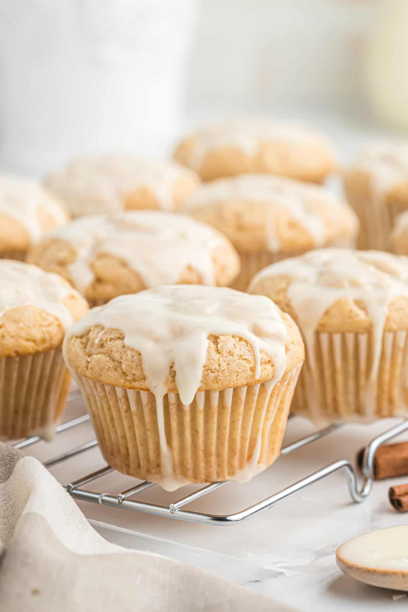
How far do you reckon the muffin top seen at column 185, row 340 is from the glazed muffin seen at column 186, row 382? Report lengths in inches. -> 0.5
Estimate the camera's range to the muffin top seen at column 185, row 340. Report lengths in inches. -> 15.3
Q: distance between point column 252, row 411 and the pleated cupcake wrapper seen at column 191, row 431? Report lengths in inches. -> 0.8
